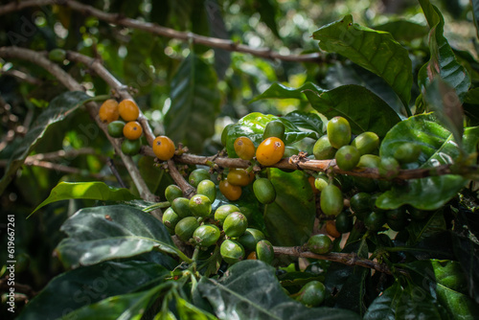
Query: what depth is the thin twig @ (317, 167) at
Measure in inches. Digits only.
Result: 9.5
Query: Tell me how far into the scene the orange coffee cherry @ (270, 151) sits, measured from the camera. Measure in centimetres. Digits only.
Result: 24.8
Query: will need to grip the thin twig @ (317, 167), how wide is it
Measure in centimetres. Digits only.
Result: 0.4
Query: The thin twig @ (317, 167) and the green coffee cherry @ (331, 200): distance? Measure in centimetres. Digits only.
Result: 2.1
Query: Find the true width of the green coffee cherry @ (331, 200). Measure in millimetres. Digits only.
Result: 12
